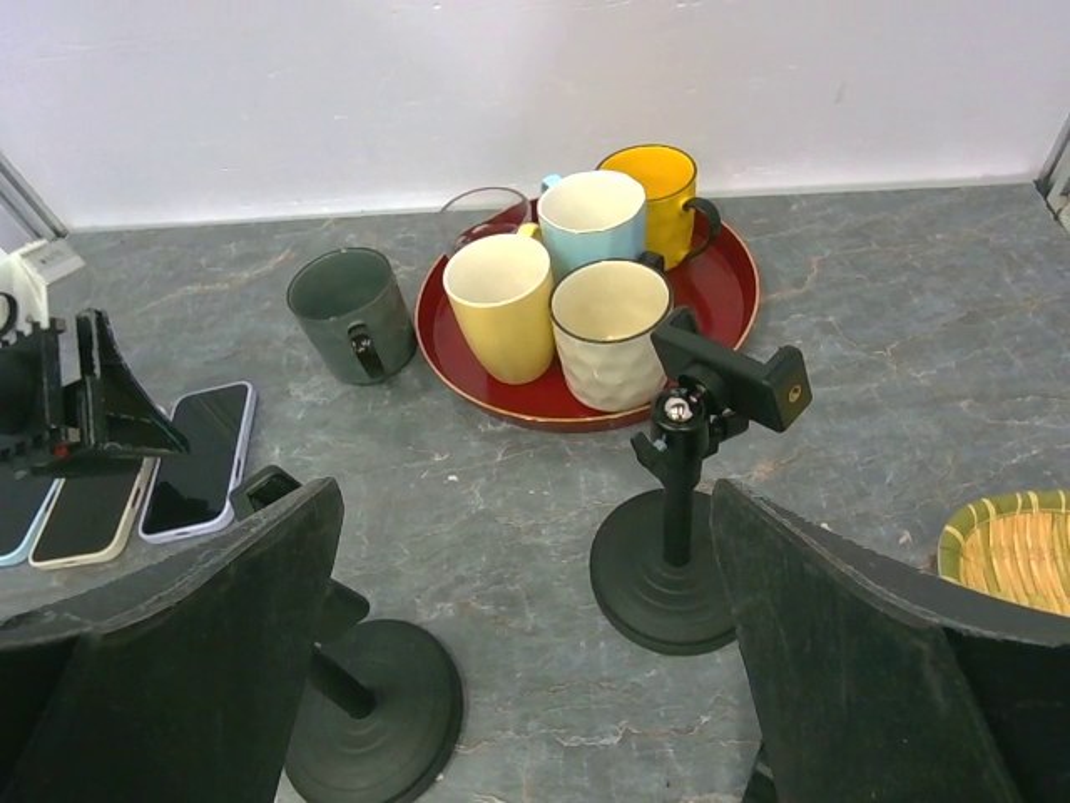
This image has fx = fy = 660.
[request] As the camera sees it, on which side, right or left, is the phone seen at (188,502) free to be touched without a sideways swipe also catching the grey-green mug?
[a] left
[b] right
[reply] a
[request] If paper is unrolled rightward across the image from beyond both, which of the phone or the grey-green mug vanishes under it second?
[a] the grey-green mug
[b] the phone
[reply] a
